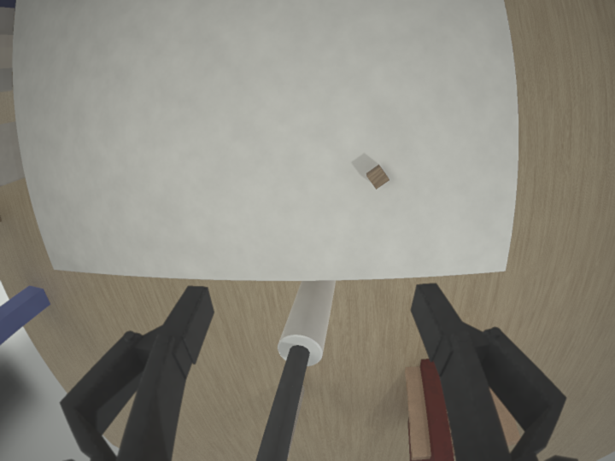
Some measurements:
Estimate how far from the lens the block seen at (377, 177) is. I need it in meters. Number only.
0.387
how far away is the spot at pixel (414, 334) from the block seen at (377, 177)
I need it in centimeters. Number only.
122.8
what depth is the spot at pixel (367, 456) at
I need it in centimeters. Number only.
191.8
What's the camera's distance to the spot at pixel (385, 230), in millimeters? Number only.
437
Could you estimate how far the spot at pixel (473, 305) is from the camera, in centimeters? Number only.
124.2
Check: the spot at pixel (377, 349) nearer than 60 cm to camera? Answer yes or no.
no
